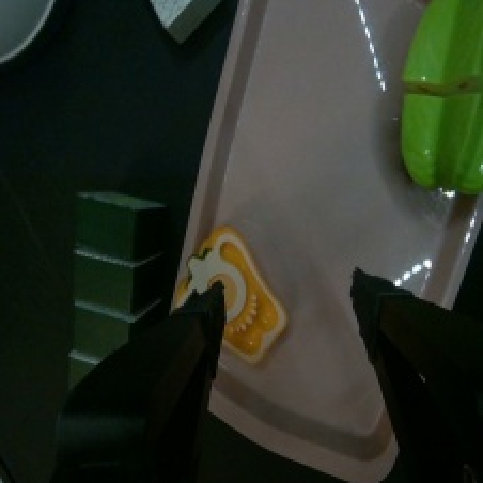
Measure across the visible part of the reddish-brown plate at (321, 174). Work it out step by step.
Real size ≈ 14.5 cm
Edge pixels: (197, 185), (471, 250)
Size in pixels = √((471 − 197)² + (250 − 185)²) = 282 px
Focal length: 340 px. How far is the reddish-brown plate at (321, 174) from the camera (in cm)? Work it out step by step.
Depth = focal length × real size / size in pixels = 340 × 14.5 / 282 = 17.5 cm
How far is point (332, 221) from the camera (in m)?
0.183
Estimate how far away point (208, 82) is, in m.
0.187
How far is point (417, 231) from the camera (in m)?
0.177
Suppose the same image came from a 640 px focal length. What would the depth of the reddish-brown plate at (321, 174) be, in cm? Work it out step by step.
Depth = focal length × real size / size in pixels = 640 × 14.5 / 282 = 32.9 cm
